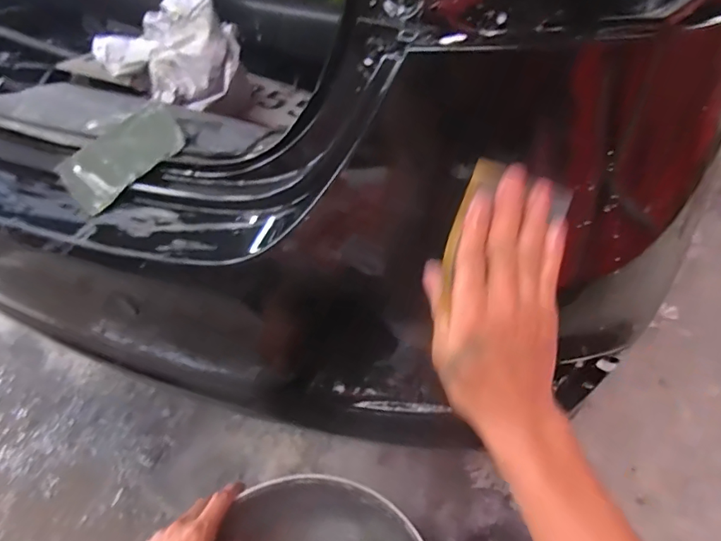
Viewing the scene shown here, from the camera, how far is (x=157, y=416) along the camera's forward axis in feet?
3.47

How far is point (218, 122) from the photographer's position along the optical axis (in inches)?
19.43

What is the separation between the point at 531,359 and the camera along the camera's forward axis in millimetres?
331

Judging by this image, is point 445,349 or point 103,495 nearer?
point 445,349

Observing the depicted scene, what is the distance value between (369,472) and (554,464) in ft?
2.27

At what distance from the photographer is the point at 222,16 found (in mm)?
628

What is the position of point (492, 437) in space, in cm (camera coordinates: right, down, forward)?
(9.3, 11.7, 33.0)

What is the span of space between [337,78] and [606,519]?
0.37 m

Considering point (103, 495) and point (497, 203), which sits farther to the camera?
point (103, 495)

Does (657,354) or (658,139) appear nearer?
(658,139)

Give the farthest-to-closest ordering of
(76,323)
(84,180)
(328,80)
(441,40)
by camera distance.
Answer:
(76,323) > (84,180) > (328,80) > (441,40)

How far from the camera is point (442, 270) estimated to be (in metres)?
0.36

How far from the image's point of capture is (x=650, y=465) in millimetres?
898

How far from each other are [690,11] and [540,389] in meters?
0.30

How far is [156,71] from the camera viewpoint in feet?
1.88

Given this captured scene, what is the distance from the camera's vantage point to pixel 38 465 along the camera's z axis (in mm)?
988

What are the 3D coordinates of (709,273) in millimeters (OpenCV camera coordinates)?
(932, 8, 1213)

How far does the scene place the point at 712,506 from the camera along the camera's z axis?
806mm

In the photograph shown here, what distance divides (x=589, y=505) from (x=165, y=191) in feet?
1.42

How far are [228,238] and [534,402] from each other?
0.28 meters

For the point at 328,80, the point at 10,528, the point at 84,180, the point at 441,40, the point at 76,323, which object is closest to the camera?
the point at 441,40

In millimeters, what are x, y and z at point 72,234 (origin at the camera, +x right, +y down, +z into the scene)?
(-267, -34, 469)

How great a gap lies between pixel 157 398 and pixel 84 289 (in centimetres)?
28.5
